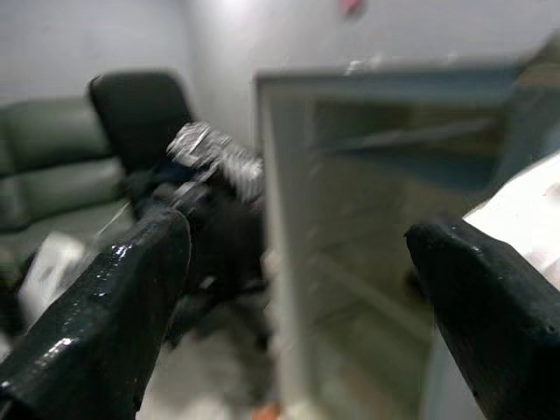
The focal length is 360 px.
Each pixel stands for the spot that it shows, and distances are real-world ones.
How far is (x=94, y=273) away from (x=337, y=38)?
991 millimetres

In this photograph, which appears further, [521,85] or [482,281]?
[521,85]

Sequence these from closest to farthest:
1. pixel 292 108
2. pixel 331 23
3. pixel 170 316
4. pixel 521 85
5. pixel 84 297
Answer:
pixel 84 297 → pixel 170 316 → pixel 521 85 → pixel 292 108 → pixel 331 23

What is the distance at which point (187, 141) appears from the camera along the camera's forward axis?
4.056ft

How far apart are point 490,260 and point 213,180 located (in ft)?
3.84

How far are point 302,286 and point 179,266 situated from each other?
0.65 meters

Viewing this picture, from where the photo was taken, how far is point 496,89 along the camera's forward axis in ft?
0.88

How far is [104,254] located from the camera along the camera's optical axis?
71 mm

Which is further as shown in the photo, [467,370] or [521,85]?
[521,85]

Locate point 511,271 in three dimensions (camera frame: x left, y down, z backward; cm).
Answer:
(-4.4, 1.3, -6.6)

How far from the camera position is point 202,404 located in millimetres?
1066

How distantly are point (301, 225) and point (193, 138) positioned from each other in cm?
71.6

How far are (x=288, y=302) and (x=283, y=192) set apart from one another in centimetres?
23.5

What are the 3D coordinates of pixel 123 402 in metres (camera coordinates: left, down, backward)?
(0.029, 0.037, -0.066)

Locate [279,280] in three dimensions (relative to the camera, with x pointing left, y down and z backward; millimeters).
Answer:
(-1, 149, -699)

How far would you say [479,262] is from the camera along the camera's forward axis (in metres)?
0.07

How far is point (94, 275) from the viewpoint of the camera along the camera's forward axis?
6.6 centimetres

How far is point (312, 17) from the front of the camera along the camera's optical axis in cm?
98.7

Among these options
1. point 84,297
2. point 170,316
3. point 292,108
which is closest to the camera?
point 84,297

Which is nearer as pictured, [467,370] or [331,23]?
[467,370]

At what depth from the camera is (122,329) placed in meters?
0.06

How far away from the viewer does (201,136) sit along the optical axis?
127.0 cm
